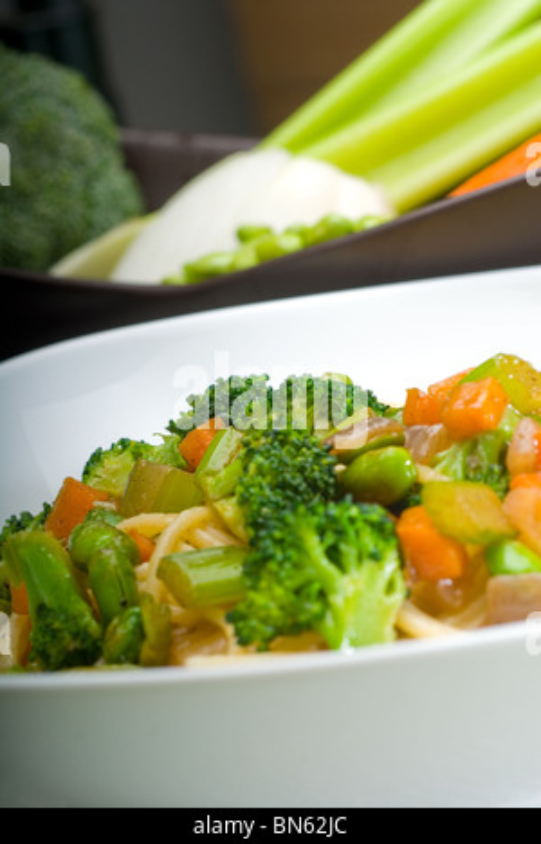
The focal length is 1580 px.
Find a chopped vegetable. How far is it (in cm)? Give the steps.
Location: (467, 513)
Opposite edges: (422, 491), (514, 534)
Apparent size = sqrt((514 - 422)^2 + (534 - 491)^2) = 102 px
True size ≈ 2.1 cm
Depth = focal length * true size / apparent size = 1580 * 2.1 / 102 = 32.5 cm
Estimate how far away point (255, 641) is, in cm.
31.4
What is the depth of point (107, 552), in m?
0.342
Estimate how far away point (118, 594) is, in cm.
33.7
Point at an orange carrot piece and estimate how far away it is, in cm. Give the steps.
Location: (430, 549)
Opposite edges: (401, 516), (457, 579)
Apparent size = sqrt((457 - 401)^2 + (579 - 516)^2) = 84 px
True size ≈ 1.8 cm
Depth = focal length * true size / apparent size = 1580 * 1.8 / 84 = 33.9 cm
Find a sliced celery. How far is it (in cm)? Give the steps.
Location: (204, 576)
Opposite edges: (159, 577), (242, 576)
Apparent size = sqrt((242 - 159)^2 + (577 - 576)^2) = 83 px
True size ≈ 1.7 cm
Depth = focal length * true size / apparent size = 1580 * 1.7 / 83 = 32.4 cm
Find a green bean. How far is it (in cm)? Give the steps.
Location: (112, 583)
Opposite edges: (109, 549), (116, 617)
Apparent size = sqrt((116 - 109)^2 + (617 - 549)^2) = 68 px
True size ≈ 1.5 cm
Depth = focal length * true size / apparent size = 1580 * 1.5 / 68 = 34.9 cm
